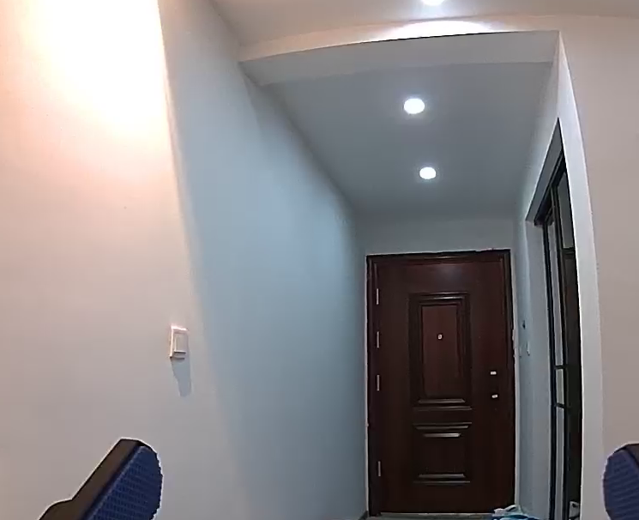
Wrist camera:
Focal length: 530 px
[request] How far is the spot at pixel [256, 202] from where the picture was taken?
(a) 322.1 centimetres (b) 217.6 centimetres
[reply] b
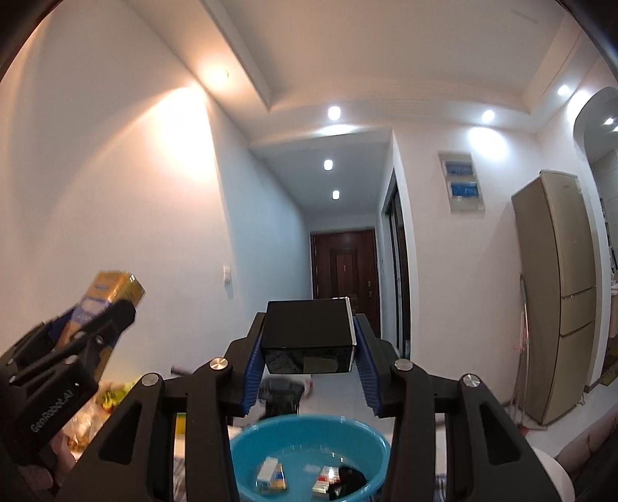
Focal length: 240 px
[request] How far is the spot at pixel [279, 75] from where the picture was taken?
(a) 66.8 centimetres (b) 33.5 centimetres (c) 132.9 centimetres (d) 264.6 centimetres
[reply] c
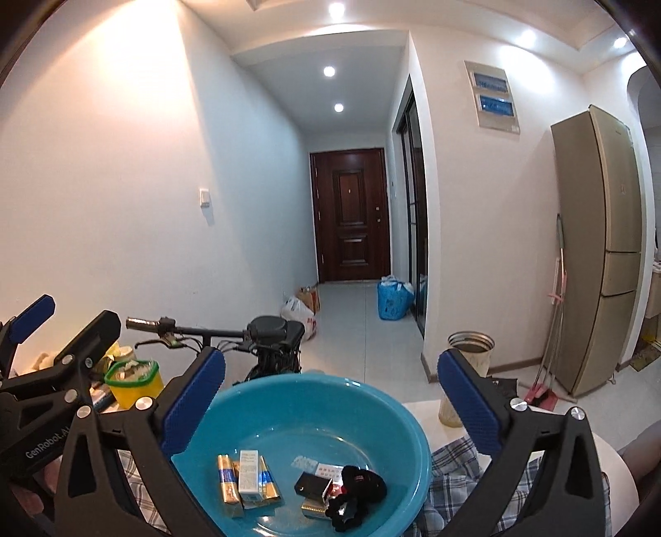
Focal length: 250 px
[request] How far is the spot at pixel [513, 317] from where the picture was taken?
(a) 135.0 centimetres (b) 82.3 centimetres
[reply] a
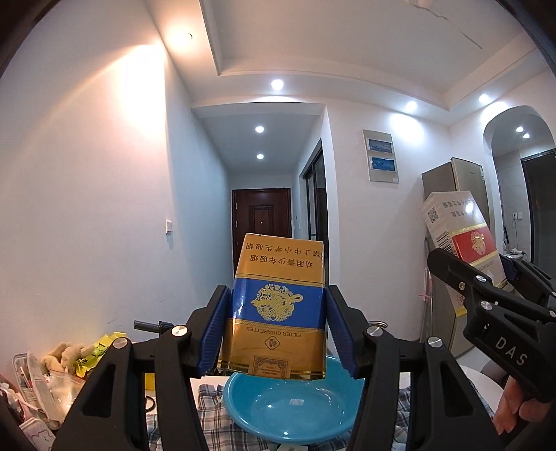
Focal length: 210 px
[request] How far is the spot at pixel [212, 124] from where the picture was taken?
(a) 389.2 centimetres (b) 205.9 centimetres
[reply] b
